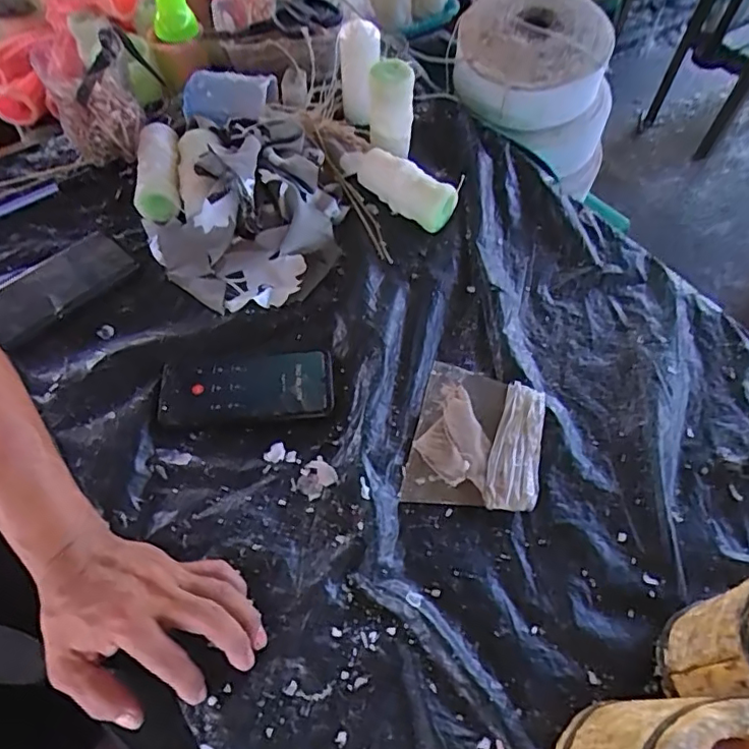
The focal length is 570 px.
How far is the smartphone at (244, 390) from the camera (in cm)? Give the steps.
Edge pixels: (158, 398), (333, 382)
Physical span parallel to the image plane ≈ 16.4 cm
Span in the image = √((333 - 158)² + (398 - 382)²) = 176 px
Distance from the camera = focal length · physical span / span in the image = 570 · 16.4 / 176 = 53.1 cm
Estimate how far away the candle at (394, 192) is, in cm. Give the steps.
Edge pixels: (343, 153), (450, 217)
Physical span parallel to the image plane ≈ 14.1 cm
Span in the image = √((450 - 343)² + (217 - 153)²) = 125 px
Distance from the camera = focal length · physical span / span in the image = 570 · 14.1 / 125 = 64.3 cm
